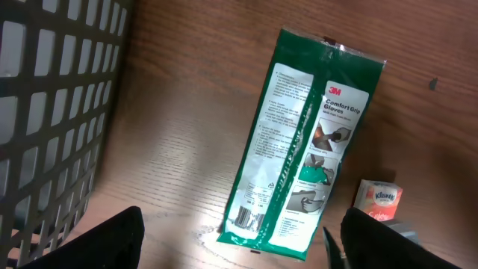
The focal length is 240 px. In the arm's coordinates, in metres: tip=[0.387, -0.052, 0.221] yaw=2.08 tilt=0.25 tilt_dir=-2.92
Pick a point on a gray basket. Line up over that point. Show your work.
Gray basket: pixel (62, 34)
Where the gripper would land: (227, 122)
Offset right in the image ≈ -0.104 m
Offset up in the image ≈ 0.080 m
Image right, in the arm's axes = (cos(yaw), sin(yaw)) = (cos(2.08), sin(2.08)) = (-0.487, 0.873)
Image up, in the arm's axes = (-sin(yaw), cos(yaw)) = (-0.873, -0.487)
Move = offset right × image right + offset up × image up = -0.104 × (-0.487, 0.873) + 0.080 × (-0.873, -0.487) = (-0.019, -0.130) m
Goal = tip + move = (0.387, -0.052) + (-0.019, -0.130) = (0.368, -0.182) m
Length of the move = √((-0.019)² + (-0.130)²) = 0.131 m
Lined up before moving (within 0.02 m)? 0.131 ≥ 0.02, so no
